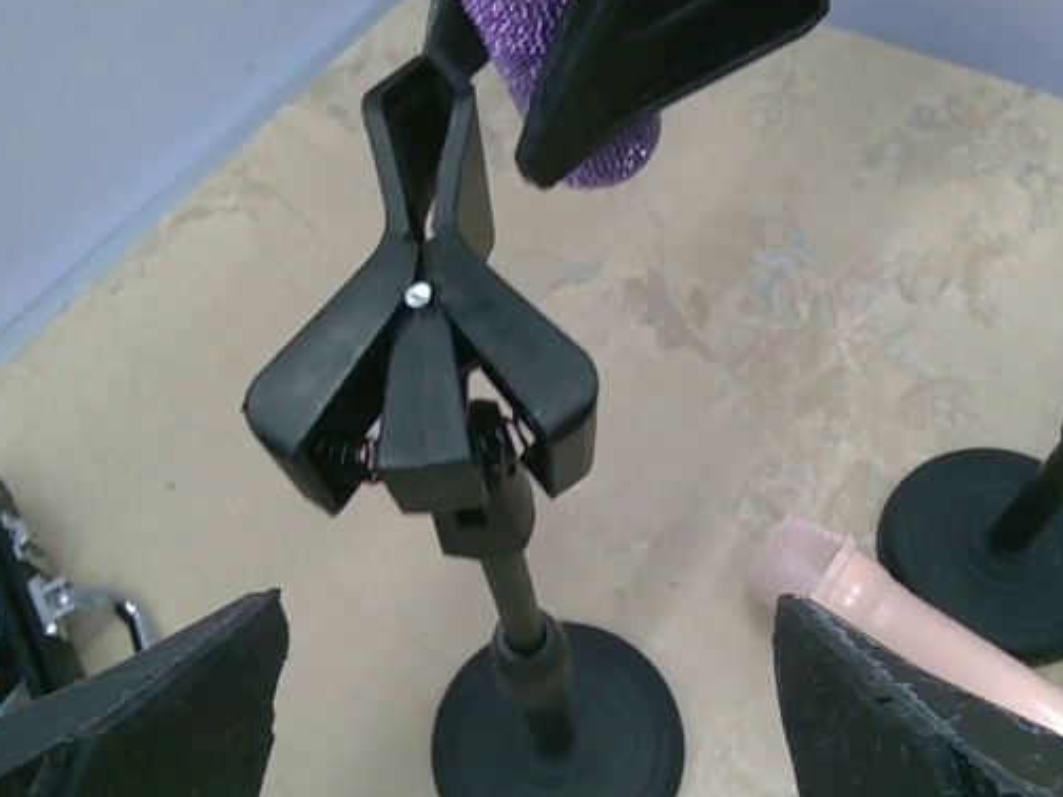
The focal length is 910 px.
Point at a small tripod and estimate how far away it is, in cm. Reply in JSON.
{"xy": [559, 743], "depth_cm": 37.0}
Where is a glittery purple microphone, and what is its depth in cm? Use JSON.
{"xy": [498, 1], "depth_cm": 20.4}
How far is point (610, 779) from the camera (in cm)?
38.0
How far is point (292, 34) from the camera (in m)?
0.642
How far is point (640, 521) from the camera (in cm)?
45.3
